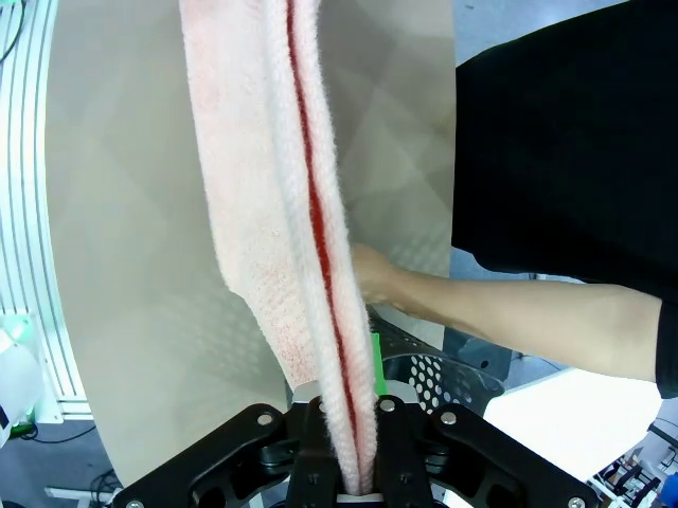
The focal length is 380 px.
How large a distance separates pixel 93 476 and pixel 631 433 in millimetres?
2432

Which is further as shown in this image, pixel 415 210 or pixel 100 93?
pixel 415 210

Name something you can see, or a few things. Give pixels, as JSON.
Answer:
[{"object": "towel", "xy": [291, 212]}]

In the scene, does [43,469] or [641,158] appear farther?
[43,469]

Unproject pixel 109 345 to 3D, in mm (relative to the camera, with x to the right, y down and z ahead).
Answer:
(-332, 121, 472)

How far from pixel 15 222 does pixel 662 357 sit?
3.057 feet

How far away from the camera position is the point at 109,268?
451 mm

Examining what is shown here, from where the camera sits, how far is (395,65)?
505 mm

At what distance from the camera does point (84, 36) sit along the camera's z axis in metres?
0.364

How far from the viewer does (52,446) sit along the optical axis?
1315 millimetres

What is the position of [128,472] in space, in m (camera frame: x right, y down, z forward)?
(-0.370, 0.369, 0.524)

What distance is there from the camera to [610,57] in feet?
0.957

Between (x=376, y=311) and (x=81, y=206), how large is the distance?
0.454 meters

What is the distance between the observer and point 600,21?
0.304 meters

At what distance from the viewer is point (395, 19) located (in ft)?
1.599

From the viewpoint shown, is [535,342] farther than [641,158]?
Yes

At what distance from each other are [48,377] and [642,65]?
101.1 centimetres

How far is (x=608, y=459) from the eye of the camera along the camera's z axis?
1073 mm
